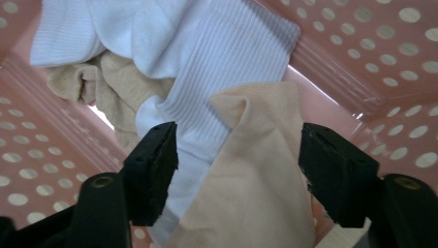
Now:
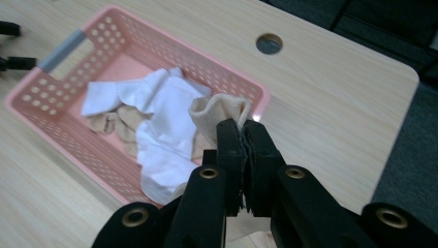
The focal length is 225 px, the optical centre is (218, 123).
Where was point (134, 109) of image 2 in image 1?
[132, 64]
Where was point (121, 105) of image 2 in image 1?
[106, 52]
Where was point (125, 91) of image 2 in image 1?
[111, 20]
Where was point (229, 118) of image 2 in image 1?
moved
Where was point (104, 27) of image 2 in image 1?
out of view
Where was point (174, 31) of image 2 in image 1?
out of view
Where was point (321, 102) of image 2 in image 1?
out of view
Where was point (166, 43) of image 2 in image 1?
out of view
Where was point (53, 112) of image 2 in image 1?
out of view
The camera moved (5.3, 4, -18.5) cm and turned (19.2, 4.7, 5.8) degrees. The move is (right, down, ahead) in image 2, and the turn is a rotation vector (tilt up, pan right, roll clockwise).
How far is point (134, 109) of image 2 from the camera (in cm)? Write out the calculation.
Match in image 1: (132, 64)
Lens distortion: small
With the camera's turn undone = (132, 64) rotated by (-19.2, -4.7, -5.8) degrees = (111, 150)
Parallax in y = 150 − 109 = 41 px
Pixels from centre = 150 − 123 = 27 px
Depth = (focal length × move down − pixels from centre × move ahead) / parallax = (225 × 4 − 27 × (-18.5)) / 41 = (900 − (-499.5)) / 41 = 1399.5 / 41 = 34.1 cm
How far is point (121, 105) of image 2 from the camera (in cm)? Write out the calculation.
Match in image 1: (106, 52)
Lens distortion: small
With the camera's turn undone = (106, 52) rotated by (-19.2, -4.7, -5.8) degrees = (84, 141)
Parallax in x = 84 − 121 = -37 px
Pixels from centre = 84 − 218 = -134 px
Depth = (focal length × move right − pixels from centre × move ahead) / parallax = (225 × 5.3 − (-134) × (-18.5)) / (-37) = (1192.5 − 2479) / (-37) = -1286.5 / (-37) = 34.8 cm
